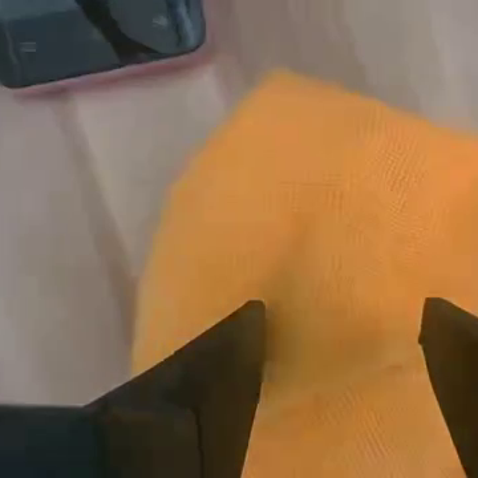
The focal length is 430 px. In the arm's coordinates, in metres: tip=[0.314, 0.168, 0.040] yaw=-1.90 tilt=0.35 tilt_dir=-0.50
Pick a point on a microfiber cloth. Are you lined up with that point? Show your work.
Microfiber cloth: pixel (340, 252)
Going straight down, the gripper lands at: (337, 306)
Error right in the picture ≈ 0.001 m
Error up in the picture ≈ 0.015 m
Picture right, in the arm's axes = (cos(yaw), sin(yaw)) = (cos(-1.90), sin(-1.90)) = (-0.323, -0.946)
Picture up, in the arm's axes = (-sin(yaw), cos(yaw)) = (0.946, -0.323)
Move = error right * picture right + error up * picture up = 0.001 * (-0.323, -0.946) + 0.015 * (0.946, -0.323) = (0.014, -0.006) m
New position = tip + move = (0.314, 0.168) + (0.014, -0.006) = (0.328, 0.162) m
Length of the move = sqrt(0.014^2 + (-0.006)^2) = 0.015 m
Lined up (within 0.02 m)? 0.015 < 0.02, so yes
